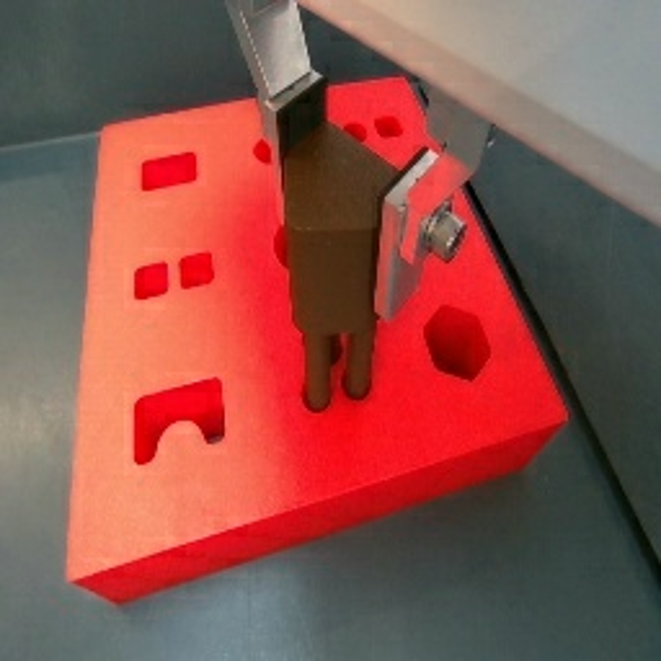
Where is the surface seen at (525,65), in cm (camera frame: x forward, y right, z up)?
(6.4, 3.3, 3.2)

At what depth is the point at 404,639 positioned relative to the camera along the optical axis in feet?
0.65

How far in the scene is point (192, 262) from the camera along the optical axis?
0.23 meters

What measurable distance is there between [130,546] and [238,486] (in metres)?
0.05

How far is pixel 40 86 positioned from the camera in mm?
326

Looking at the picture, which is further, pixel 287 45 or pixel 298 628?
pixel 298 628

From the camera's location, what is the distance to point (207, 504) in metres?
0.17

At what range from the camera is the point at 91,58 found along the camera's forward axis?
32.6 cm

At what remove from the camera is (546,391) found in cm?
20.1

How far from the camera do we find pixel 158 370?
0.655 feet

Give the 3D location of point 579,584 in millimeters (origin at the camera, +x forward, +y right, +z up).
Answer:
(210, 135, -101)

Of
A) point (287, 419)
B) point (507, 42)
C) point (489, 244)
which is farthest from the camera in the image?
point (489, 244)

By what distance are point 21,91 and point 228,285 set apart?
0.25 meters

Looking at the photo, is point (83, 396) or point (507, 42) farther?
point (83, 396)

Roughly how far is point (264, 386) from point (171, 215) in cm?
10.8

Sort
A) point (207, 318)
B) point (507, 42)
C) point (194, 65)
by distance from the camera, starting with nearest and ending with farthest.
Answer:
1. point (507, 42)
2. point (207, 318)
3. point (194, 65)

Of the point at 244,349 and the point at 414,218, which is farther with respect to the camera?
the point at 244,349

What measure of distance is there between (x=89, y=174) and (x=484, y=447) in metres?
0.34

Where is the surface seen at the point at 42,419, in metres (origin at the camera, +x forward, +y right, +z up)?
(0.241, -0.169, -0.040)

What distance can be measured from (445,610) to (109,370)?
7.55 inches

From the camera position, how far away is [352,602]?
20.4 centimetres

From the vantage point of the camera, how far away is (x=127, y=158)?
26.7cm

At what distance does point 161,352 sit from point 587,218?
269 mm
